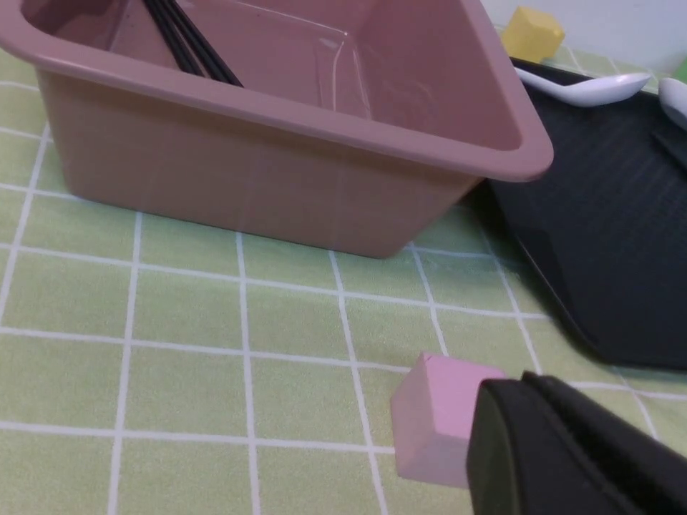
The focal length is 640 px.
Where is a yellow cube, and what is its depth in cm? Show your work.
Position in the image: (532, 34)
Edge pixels: (505, 28), (560, 43)
Apparent span = sqrt((560 - 505)^2 + (43 - 28)^2) = 57 px
Physical span ≈ 4.7 cm
Distance = focal length * physical span / apparent span = 640 * 4.7 / 57 = 52.8 cm
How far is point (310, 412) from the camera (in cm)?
25.6
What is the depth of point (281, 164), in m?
0.26
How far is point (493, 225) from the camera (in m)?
0.38
